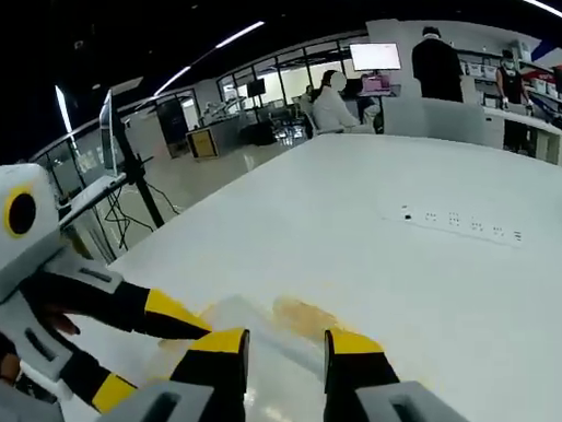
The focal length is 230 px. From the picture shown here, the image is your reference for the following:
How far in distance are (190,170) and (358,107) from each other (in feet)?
10.351

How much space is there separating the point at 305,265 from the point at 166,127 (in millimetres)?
5893

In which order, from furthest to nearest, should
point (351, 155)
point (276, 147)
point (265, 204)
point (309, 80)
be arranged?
1. point (309, 80)
2. point (276, 147)
3. point (351, 155)
4. point (265, 204)

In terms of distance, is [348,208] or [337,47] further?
[337,47]

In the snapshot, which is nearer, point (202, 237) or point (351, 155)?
point (202, 237)

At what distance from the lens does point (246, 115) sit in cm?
471.5

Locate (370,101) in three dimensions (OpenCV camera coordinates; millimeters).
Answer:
(1481, -1852, 3330)

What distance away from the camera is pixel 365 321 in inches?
7.94

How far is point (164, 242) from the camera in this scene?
441 millimetres

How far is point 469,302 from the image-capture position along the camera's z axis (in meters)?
0.173

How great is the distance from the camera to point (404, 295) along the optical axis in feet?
0.704

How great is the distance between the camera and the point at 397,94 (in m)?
3.513

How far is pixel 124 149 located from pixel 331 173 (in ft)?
2.111

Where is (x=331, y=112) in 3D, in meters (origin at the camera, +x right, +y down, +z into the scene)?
(0.464, -0.914, 1.942)

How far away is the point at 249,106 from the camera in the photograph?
4804mm

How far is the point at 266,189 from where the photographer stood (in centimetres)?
55.8

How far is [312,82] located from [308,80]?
0.101 m
